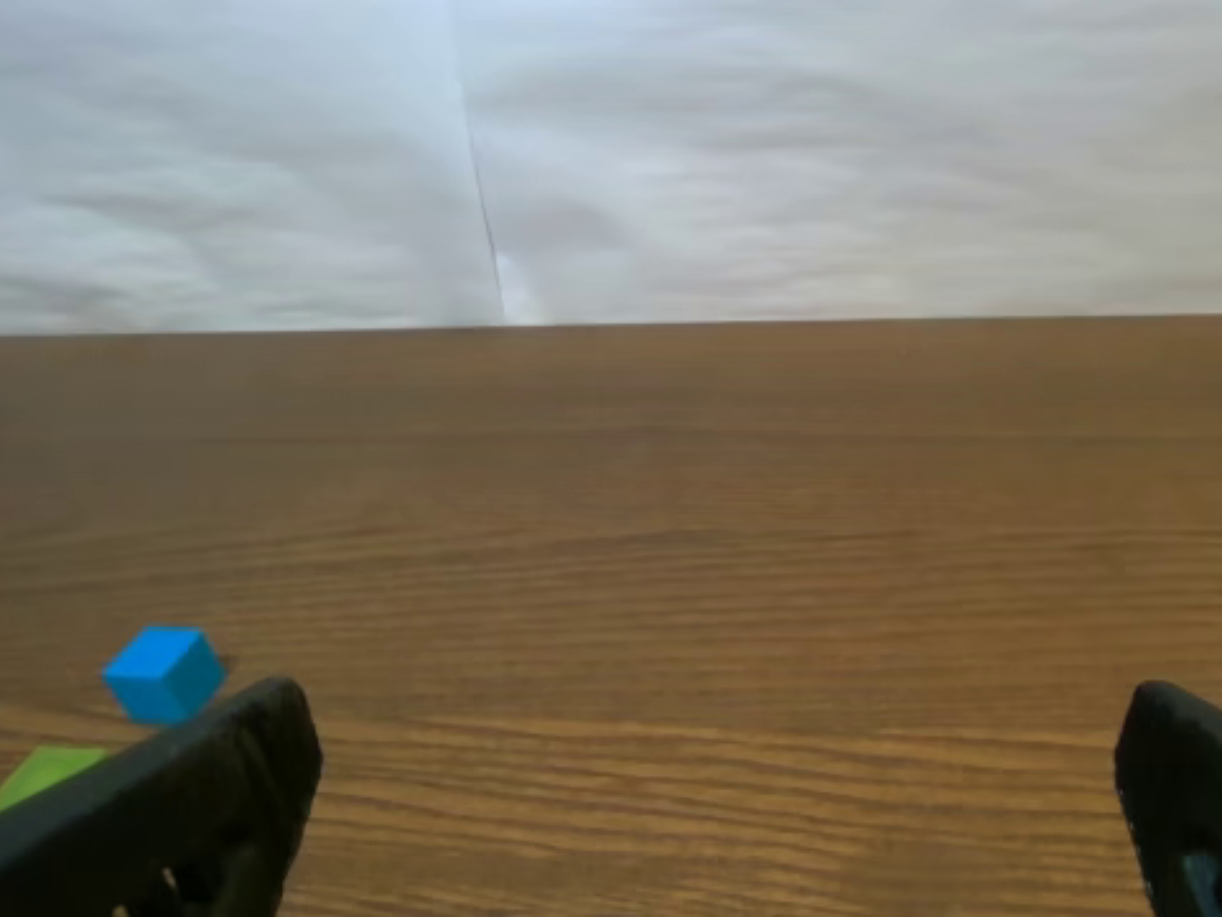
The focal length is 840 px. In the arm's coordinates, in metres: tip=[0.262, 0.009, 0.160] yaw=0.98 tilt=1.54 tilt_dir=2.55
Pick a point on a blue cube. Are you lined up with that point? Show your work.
Blue cube: pixel (164, 673)
Spot straight below the gripper: below the image
Offset right in the image ≈ -0.224 m
Offset up in the image ≈ 0.160 m
Image right, in the arm's axes = (cos(yaw), sin(yaw)) = (cos(0.98), sin(0.98)) = (0.557, 0.830)
Image up, in the arm's axes = (-sin(yaw), cos(yaw)) = (-0.830, 0.557)
Move = offset right × image right + offset up × image up = -0.224 × (0.557, 0.830) + 0.160 × (-0.830, 0.557) = (-0.258, -0.097) m
Goal = tip + move = (0.262, 0.009) + (-0.258, -0.097) = (0.004, -0.088) m
Distance to move = √((-0.258)² + (-0.097)²) = 0.276 m
Lined up (within 0.02 m)? 0.276 ≥ 0.02, so no
